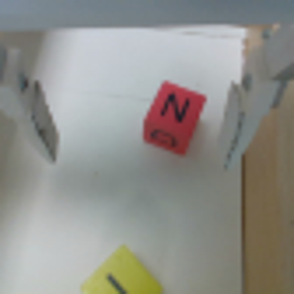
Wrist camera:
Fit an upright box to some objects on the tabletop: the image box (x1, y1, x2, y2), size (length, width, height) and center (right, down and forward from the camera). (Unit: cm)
red letter cube: [144, 80, 206, 154], [3.7, 3.4, 3.7], [2.0, -1.8, 27.0] cm

